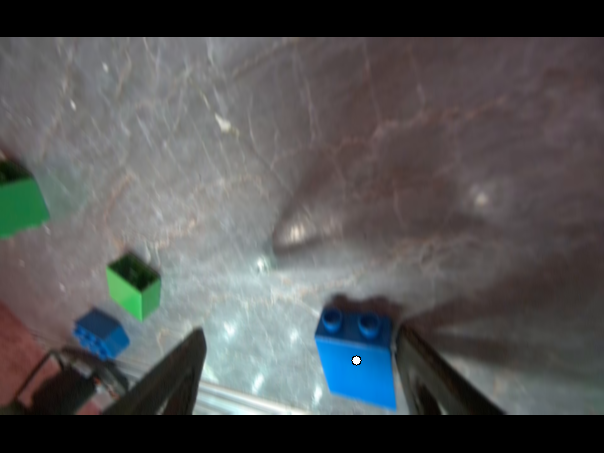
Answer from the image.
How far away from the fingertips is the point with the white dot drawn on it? 2.8 centimeters
